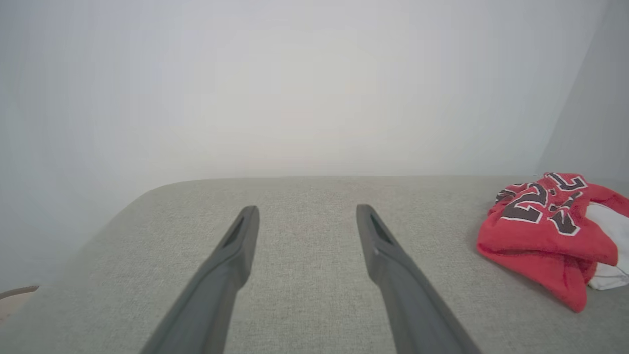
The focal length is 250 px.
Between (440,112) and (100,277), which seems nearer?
(100,277)

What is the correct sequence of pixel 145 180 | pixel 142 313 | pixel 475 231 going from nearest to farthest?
pixel 142 313
pixel 475 231
pixel 145 180

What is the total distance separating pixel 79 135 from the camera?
0.560 meters

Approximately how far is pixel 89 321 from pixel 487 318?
1.268 feet

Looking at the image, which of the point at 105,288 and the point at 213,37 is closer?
the point at 105,288

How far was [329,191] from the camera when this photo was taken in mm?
432

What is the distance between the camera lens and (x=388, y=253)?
7.6cm

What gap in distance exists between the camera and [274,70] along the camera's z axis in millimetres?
527

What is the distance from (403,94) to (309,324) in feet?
1.706

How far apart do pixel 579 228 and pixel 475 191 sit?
0.174m

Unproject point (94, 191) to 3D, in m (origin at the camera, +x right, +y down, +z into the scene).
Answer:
(-0.576, 0.039, 0.627)

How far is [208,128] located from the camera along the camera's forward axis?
0.579m

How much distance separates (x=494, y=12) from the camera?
0.509 m

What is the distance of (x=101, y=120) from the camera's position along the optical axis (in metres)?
0.548

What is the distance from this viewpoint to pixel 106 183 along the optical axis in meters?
0.619

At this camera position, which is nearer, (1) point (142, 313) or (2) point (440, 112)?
(1) point (142, 313)

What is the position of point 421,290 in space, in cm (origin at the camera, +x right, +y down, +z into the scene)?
(2.7, 2.9, 6.4)

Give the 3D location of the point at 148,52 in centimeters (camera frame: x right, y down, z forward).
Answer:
(-34.2, -25.5, 49.1)

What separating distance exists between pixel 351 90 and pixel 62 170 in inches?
29.18

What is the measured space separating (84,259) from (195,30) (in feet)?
1.442

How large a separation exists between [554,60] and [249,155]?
76.9 centimetres

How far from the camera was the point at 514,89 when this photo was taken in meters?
0.589

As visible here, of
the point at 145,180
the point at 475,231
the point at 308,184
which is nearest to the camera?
the point at 475,231
